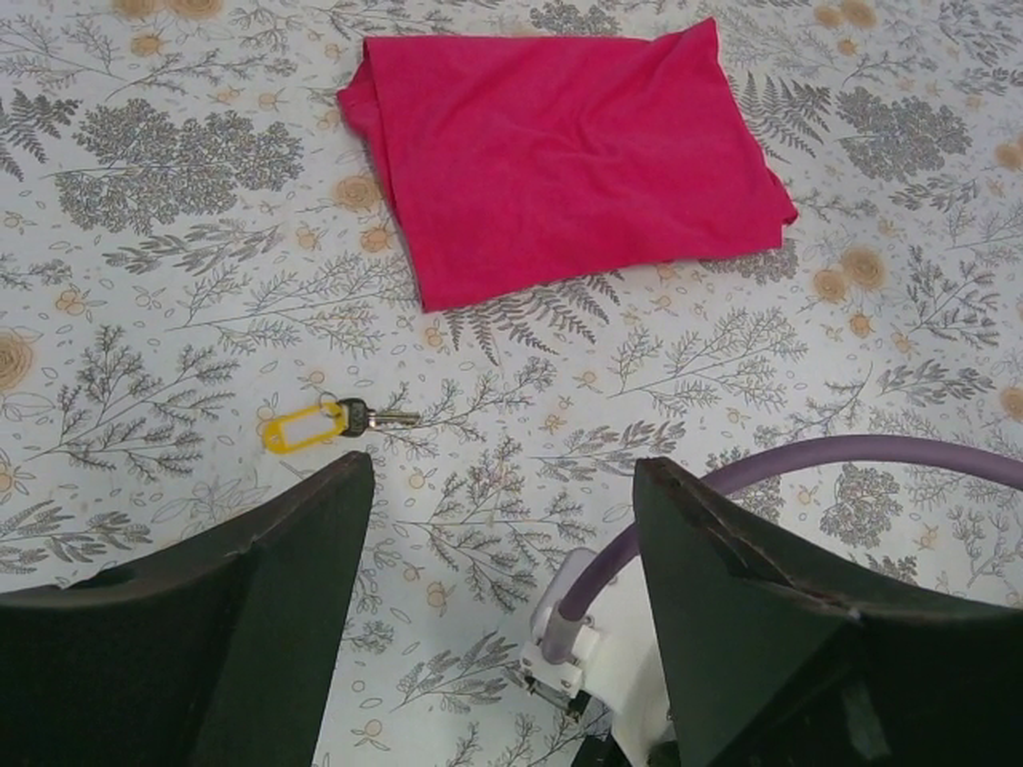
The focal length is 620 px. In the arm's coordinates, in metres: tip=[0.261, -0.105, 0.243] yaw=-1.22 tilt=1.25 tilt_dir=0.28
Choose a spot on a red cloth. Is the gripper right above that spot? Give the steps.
Red cloth: at (537, 158)
Where the gripper would land: (424, 566)
Gap right in the picture ≈ 0.065 m
Gap up in the picture ≈ 0.284 m
Picture right, in the arm's axes = (cos(yaw), sin(yaw)) = (cos(-1.22), sin(-1.22)) = (0.344, -0.939)
Picture up, in the arm's axes = (-sin(yaw), cos(yaw)) = (0.939, 0.344)
Move = gap right · picture right + gap up · picture up = 0.065 · (0.344, -0.939) + 0.284 · (0.939, 0.344) = (0.289, 0.037) m
New position = tip + move = (0.261, -0.105) + (0.289, 0.037) = (0.550, -0.068) m
Distance to move = √(0.289² + 0.037²) = 0.291 m
Lined up (within 0.02 m)? 0.291 ≥ 0.02, so no
